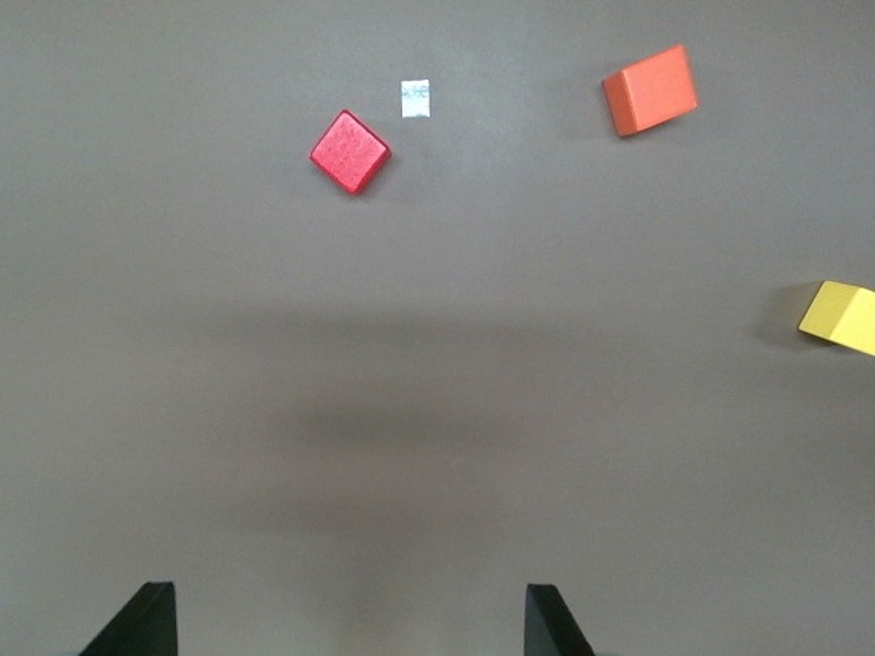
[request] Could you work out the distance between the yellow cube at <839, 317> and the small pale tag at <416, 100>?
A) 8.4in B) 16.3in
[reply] B
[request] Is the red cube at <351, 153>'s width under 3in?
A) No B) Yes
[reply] B
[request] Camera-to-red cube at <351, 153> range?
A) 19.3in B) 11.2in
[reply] A
